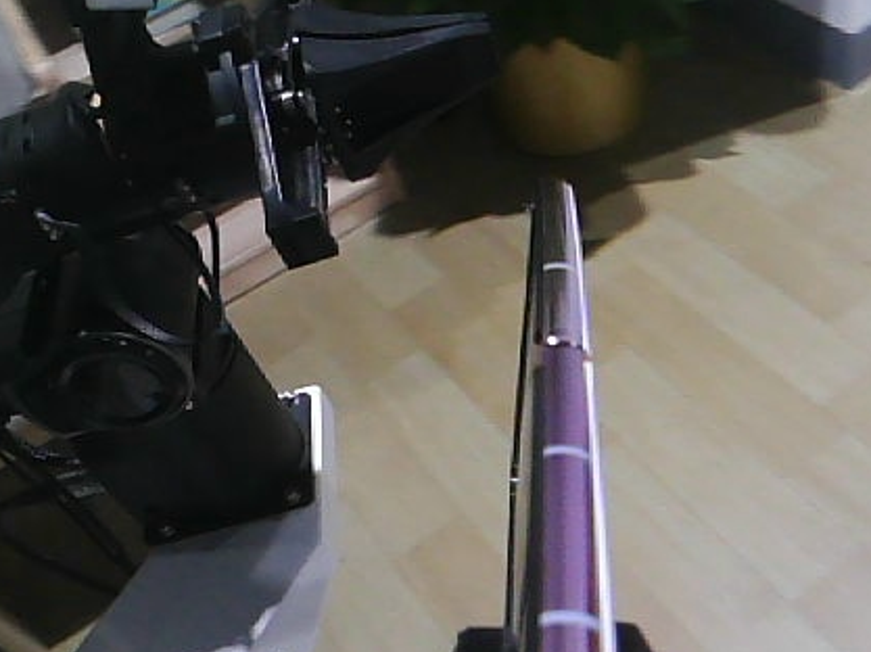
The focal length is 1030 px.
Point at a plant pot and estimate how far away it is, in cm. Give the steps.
Location: (571, 101)
Edge pixels: (496, 97), (642, 97)
Apparent size = 642 - 496 = 146 px
Actual size ≈ 26.7 cm
Depth = focal length * actual size / apparent size = 1030 * 26.7 / 146 = 188.4 cm
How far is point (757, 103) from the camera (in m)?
1.944
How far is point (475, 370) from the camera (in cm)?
166.9
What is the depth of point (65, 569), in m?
1.568
